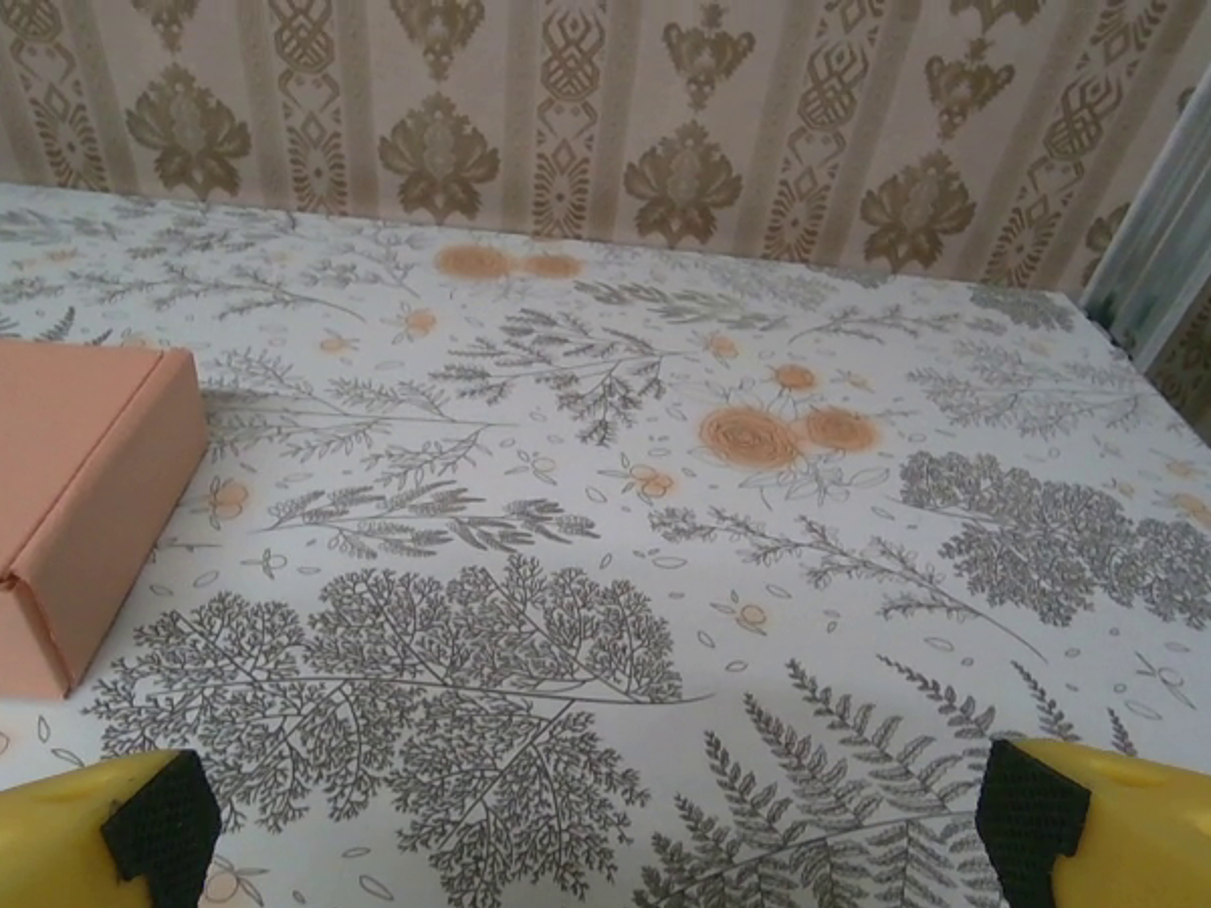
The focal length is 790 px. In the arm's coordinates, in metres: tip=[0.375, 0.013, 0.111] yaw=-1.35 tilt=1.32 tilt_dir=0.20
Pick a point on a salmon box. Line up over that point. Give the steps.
Salmon box: at (51, 507)
Going straight down, the gripper lands: below the picture
Offset right in the picture: about -0.130 m
Offset up in the picture: about 0.098 m
Picture right, in the arm's axes = (cos(yaw), sin(yaw)) = (cos(-1.35), sin(-1.35)) = (0.219, -0.976)
Picture up, in the arm's axes = (-sin(yaw), cos(yaw)) = (0.976, 0.219)
Move = offset right * picture right + offset up * picture up = -0.130 * (0.219, -0.976) + 0.098 * (0.976, 0.219) = (0.067, 0.148) m
Target = tip + move = (0.375, 0.013) + (0.067, 0.148) = (0.442, 0.161) m
Length of the move = sqrt(0.067^2 + 0.148^2) = 0.162 m
Lined up to begin with (within 0.02 m)? 0.162 >= 0.02, so no
